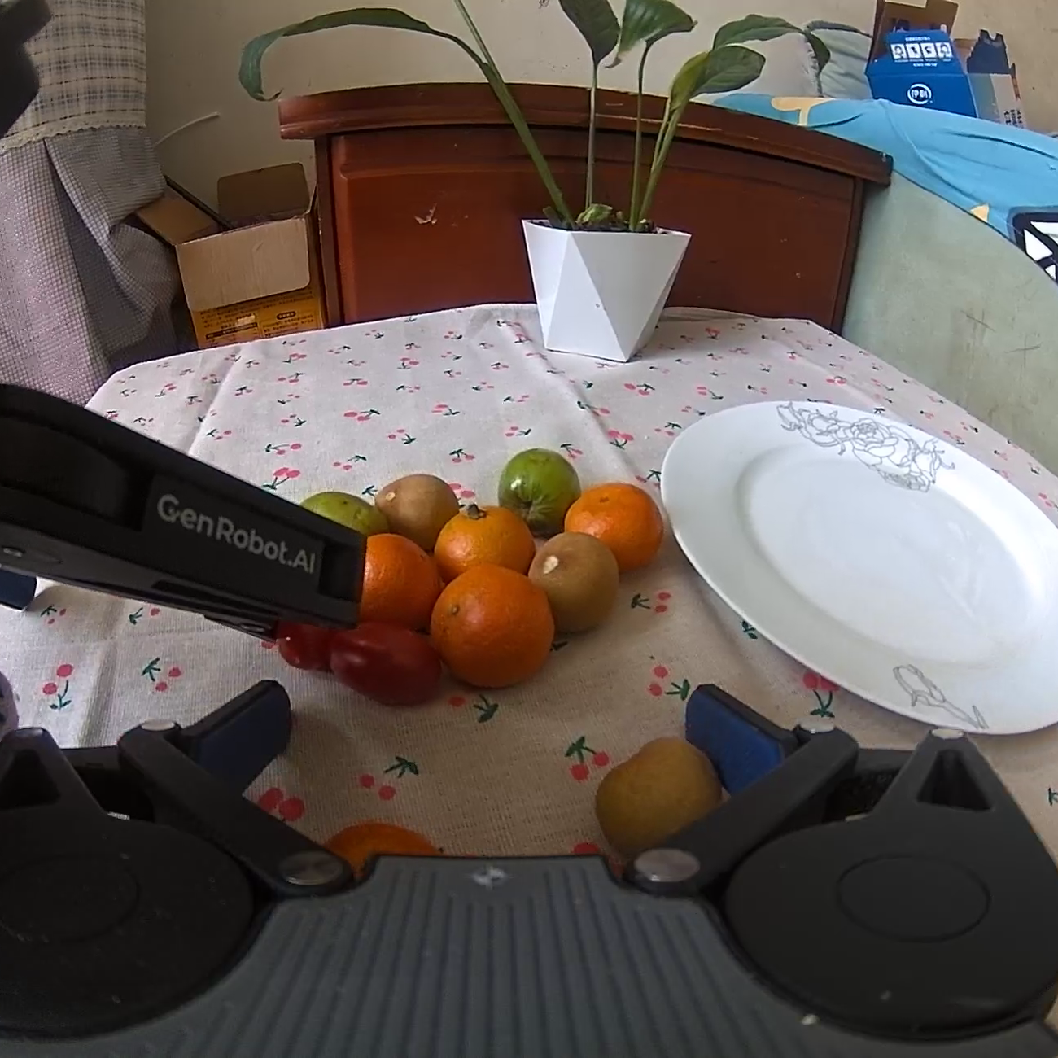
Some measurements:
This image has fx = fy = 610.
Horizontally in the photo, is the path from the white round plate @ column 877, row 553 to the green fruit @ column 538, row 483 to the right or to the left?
left
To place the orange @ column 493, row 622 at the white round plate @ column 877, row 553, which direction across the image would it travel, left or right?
right
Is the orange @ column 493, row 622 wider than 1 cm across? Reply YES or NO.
YES.
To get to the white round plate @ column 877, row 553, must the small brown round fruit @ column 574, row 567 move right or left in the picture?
right
